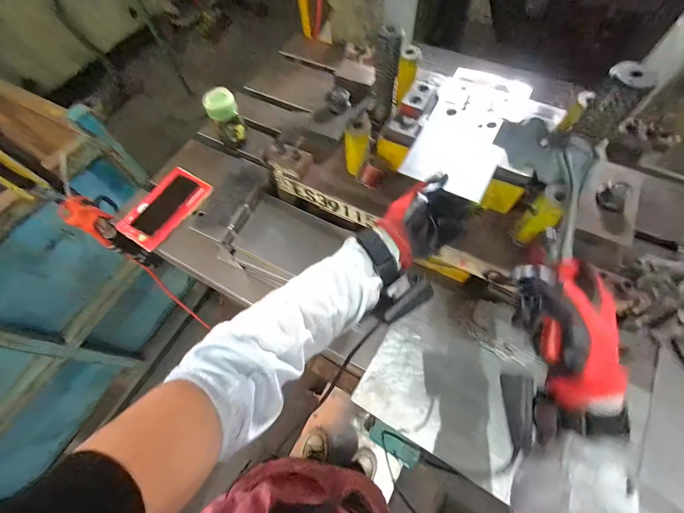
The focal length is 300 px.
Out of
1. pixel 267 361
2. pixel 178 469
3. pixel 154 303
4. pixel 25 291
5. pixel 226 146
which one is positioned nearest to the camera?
pixel 178 469

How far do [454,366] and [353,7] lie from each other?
0.963m

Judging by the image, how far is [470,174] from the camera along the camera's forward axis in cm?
44.3

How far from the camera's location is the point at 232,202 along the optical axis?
57.3cm

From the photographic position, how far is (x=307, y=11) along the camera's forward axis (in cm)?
106.4

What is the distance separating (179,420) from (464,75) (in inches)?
24.52

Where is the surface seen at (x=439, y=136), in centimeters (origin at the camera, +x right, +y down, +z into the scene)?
(15.2, -18.7, 47.3)

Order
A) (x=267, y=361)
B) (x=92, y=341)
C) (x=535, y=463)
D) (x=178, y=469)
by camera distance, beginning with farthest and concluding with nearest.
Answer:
(x=92, y=341)
(x=535, y=463)
(x=267, y=361)
(x=178, y=469)

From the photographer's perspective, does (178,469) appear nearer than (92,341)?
Yes

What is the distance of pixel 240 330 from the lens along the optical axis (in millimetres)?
272

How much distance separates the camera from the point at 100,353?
114.0cm

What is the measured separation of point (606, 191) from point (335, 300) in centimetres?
46.3

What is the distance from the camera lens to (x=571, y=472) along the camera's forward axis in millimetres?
259

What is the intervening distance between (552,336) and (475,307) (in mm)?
225

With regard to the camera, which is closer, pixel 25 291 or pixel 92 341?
pixel 25 291

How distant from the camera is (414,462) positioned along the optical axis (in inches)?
43.69

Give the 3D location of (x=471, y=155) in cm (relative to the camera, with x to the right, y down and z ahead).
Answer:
(19.5, -15.3, 45.8)

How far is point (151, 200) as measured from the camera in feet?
2.344

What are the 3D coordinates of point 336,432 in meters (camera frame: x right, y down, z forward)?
(-0.020, 0.721, 1.240)

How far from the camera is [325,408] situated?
1.276m

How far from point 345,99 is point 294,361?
0.505 m

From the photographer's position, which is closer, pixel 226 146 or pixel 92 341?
pixel 226 146
